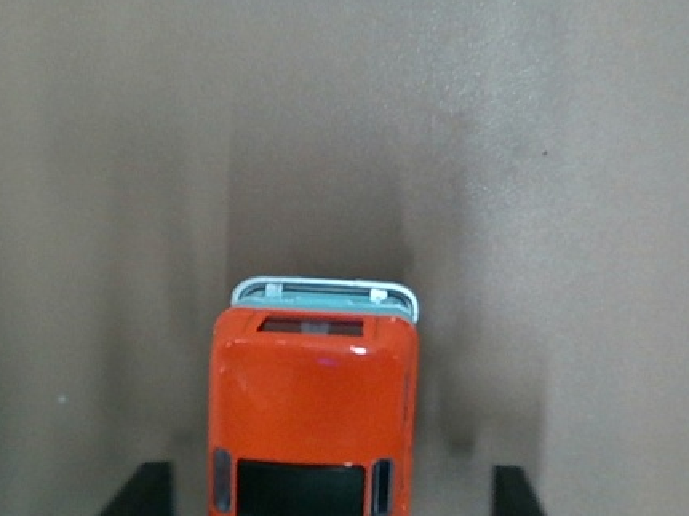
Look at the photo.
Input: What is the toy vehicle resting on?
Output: The toy vehicle is on a plain, greyish-brown surface.
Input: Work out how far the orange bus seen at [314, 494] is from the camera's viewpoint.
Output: 128 mm
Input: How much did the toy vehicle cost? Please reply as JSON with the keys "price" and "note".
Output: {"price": null, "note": "The photo doesn't show what the toy vehicle cost, so I can't tell."}
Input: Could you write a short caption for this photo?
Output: An orange toy vehicle with a pale blue bumper sits on a plain greyish surface, seen from above.
